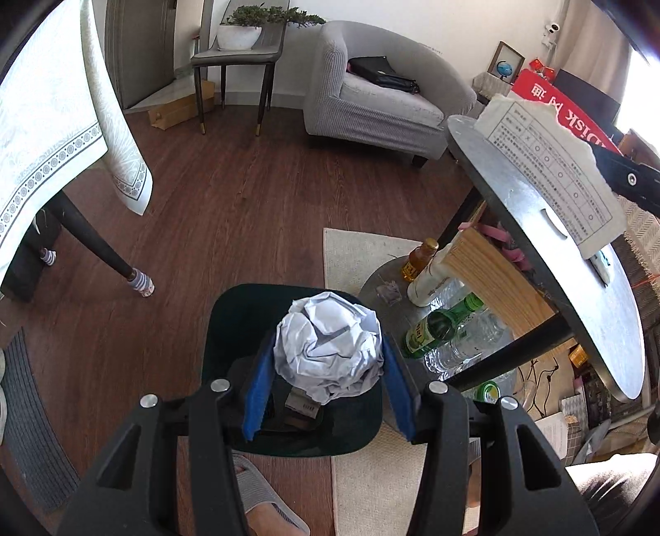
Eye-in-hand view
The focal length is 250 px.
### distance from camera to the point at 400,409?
Approximately 76 mm.

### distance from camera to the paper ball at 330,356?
Approximately 95 mm.

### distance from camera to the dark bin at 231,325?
Approximately 371 mm.

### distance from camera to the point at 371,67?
Approximately 931 mm.

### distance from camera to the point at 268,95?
Approximately 1218 mm.

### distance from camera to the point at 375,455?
Approximately 457 mm.

